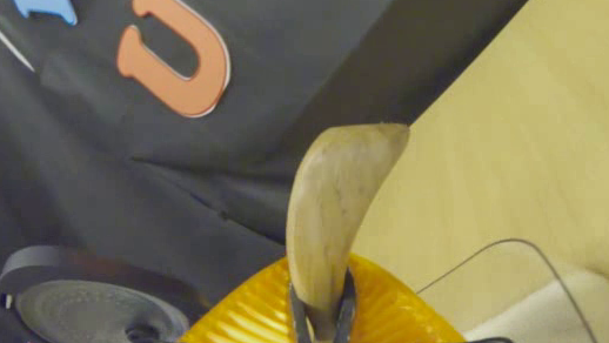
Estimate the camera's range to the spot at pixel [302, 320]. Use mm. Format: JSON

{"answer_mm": 103}

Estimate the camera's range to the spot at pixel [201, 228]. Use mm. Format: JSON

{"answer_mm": 1084}

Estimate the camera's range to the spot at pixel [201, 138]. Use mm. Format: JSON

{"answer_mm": 866}

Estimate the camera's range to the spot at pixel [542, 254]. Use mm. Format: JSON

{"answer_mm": 294}

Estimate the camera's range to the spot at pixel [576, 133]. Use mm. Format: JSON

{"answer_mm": 319}

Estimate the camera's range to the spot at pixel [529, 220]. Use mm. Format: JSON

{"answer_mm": 334}

